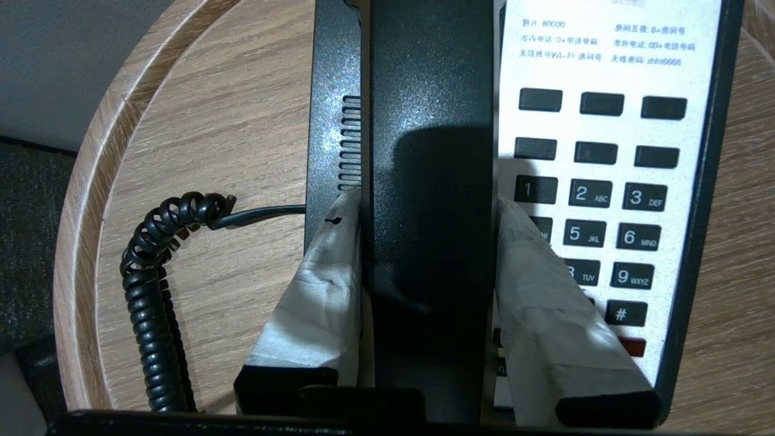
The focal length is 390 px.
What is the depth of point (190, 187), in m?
0.191
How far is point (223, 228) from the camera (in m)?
0.190
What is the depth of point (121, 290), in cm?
19.1
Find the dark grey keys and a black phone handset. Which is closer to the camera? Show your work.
Dark grey keys: pixel (584, 232), depth ~ 14.4 cm
Black phone handset: pixel (429, 152), depth ~ 11.3 cm
Comparison: 11.3 < 14.4
Answer: black phone handset
